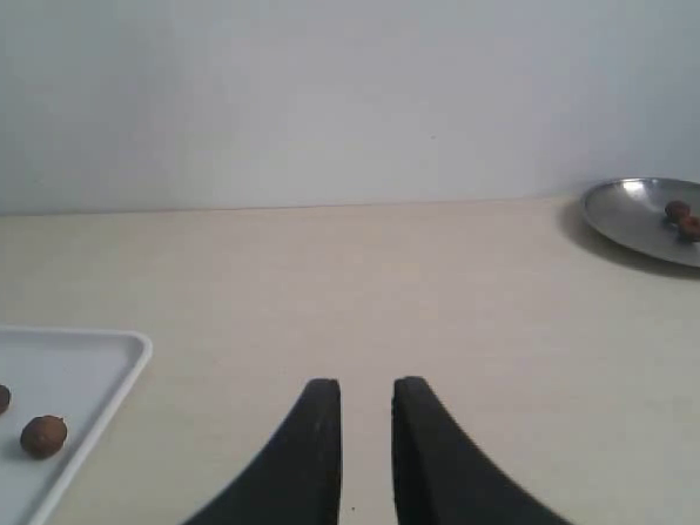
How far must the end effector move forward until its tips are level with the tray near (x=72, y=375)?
Along the gripper's pointing direction, the tray near (x=72, y=375) lies ahead of the fingertips by 10.8 in.
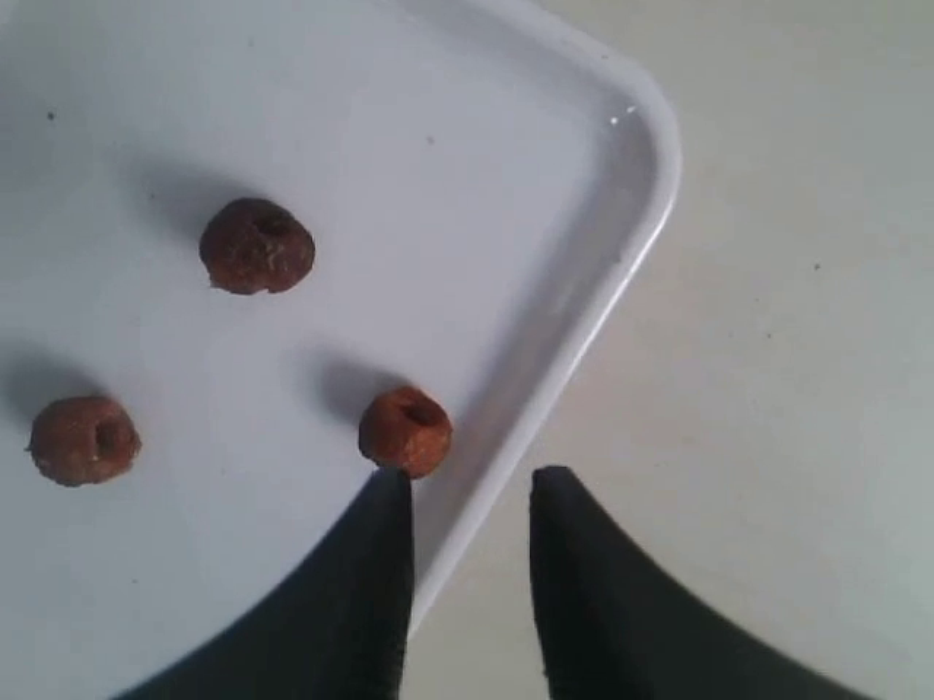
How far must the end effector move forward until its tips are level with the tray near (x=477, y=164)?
Along the gripper's pointing direction, the tray near (x=477, y=164) lies ahead of the fingertips by 3.8 in.
